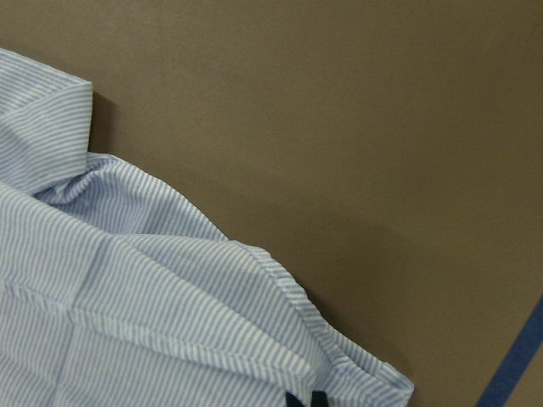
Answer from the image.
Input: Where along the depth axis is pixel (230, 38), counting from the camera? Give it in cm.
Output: That's 19.8 centimetres.
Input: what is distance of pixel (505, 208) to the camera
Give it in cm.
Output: That's 17.6 centimetres.
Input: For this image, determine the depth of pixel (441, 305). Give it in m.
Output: About 0.177 metres.
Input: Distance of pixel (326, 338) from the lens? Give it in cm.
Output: The camera is 16.6 centimetres from pixel (326, 338).
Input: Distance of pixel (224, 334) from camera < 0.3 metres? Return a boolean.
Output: true
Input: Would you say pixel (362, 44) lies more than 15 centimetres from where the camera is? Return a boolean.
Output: true
